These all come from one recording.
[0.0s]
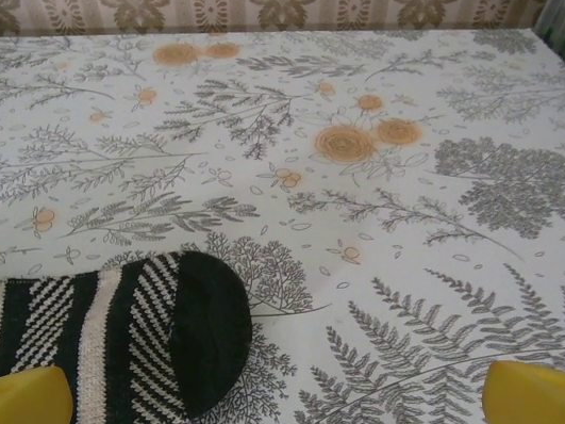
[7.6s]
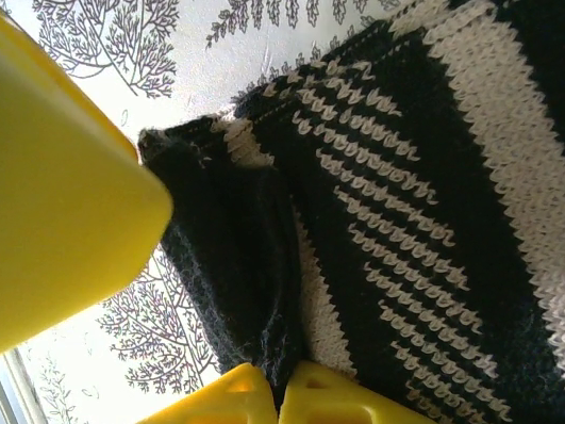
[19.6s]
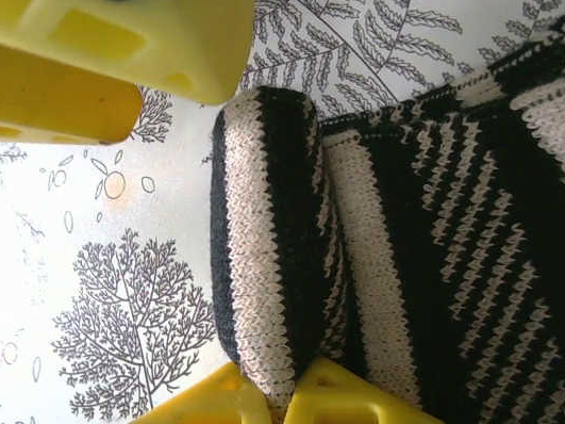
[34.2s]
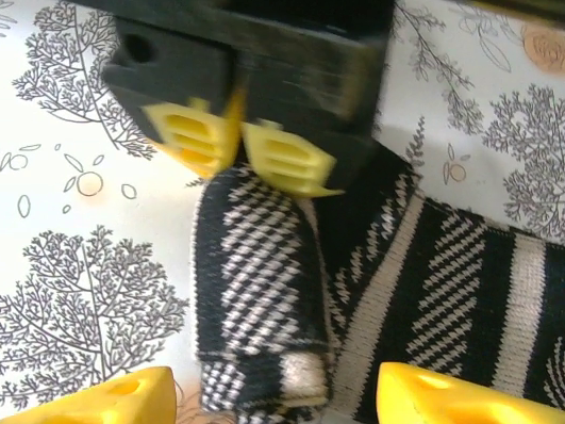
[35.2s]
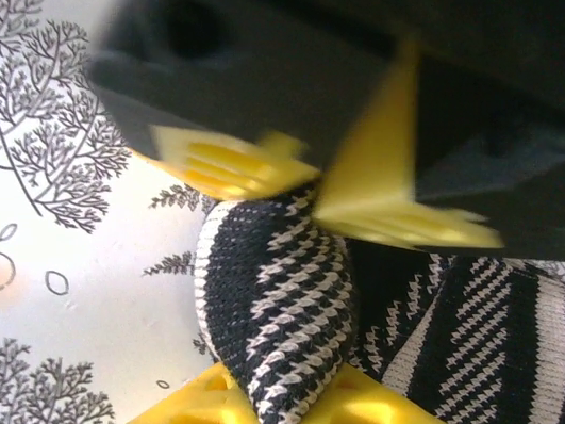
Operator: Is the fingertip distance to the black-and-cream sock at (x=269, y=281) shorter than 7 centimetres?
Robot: Yes.
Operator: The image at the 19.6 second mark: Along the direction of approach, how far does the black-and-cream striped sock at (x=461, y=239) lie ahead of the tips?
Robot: Ignoring sideways offset, the black-and-cream striped sock at (x=461, y=239) is ahead of the fingertips along the gripper's axis by 0.8 centimetres.
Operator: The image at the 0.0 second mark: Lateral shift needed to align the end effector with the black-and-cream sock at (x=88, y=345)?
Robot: Relative to the jaws, the side-to-side position of the black-and-cream sock at (x=88, y=345) is 7.7 centimetres to the left.
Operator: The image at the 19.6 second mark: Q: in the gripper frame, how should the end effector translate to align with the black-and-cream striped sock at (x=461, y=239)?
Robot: Getting the TCP in line with the black-and-cream striped sock at (x=461, y=239) takes 3.9 centimetres to the right and 3.3 centimetres up.
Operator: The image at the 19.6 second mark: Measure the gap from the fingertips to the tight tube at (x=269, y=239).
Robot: Measured from the fingertips, the tight tube at (x=269, y=239) is 3.6 centimetres away.
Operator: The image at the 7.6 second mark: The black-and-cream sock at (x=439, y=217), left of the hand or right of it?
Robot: The lateral correction needed for the black-and-cream sock at (x=439, y=217) is to the right.
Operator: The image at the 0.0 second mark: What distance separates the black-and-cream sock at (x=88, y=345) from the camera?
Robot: Judging by eye, the black-and-cream sock at (x=88, y=345) is 17.2 centimetres from the camera.
